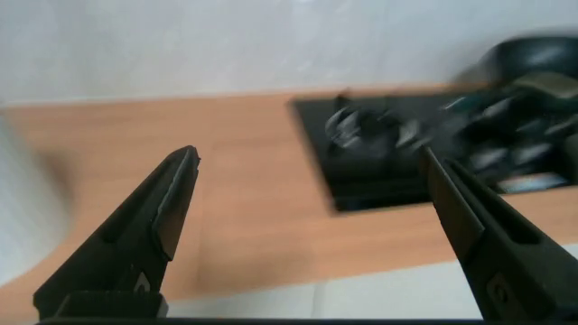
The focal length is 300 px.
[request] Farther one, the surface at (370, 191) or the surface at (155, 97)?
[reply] surface at (155, 97)
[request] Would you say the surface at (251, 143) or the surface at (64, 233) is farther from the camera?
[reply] surface at (251, 143)
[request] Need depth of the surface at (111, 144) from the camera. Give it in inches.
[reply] 22.7
